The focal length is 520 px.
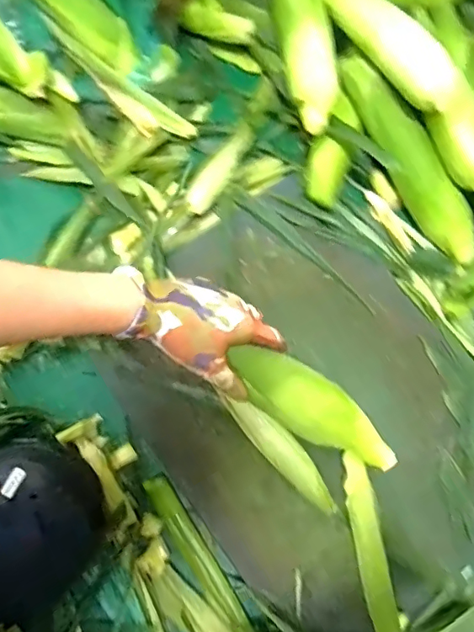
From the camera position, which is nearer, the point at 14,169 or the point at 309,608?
the point at 309,608

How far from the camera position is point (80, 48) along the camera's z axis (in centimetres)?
56.8

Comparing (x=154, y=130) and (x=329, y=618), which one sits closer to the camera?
(x=329, y=618)

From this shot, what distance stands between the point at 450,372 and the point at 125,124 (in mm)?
438

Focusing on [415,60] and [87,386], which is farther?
[87,386]

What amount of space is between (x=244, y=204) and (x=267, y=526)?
1.087ft

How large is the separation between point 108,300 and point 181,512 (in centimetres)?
24.7

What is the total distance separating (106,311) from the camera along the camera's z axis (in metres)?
0.383

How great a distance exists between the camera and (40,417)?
53.2 centimetres

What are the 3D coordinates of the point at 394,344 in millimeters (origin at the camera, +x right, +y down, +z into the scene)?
(168, 30, 548)

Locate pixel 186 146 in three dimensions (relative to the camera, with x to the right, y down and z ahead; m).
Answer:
(-0.057, -0.194, 0.598)

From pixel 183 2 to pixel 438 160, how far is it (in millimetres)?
328

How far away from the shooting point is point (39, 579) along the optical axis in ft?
1.644

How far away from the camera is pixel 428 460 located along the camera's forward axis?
0.516 m

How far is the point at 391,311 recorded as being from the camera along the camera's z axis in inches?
21.66

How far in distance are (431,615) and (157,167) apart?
20.71 inches

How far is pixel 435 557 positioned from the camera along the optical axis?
48.5 centimetres

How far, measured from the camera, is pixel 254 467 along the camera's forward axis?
50.9 cm

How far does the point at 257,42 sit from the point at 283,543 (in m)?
0.540

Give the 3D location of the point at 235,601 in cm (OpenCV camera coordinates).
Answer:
(-0.1, 27.8, 51.0)

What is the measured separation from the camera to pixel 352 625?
0.478 metres
